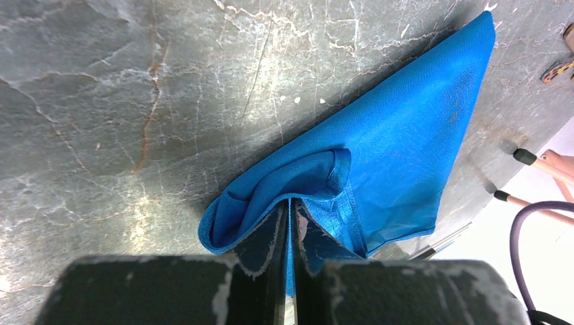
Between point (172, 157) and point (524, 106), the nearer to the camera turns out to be point (172, 157).
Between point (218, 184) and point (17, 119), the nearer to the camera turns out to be point (17, 119).
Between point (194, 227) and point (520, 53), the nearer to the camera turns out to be point (194, 227).
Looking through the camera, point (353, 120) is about 131 mm away.
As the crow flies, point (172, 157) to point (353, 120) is 77 mm.
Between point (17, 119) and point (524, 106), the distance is 401 mm.
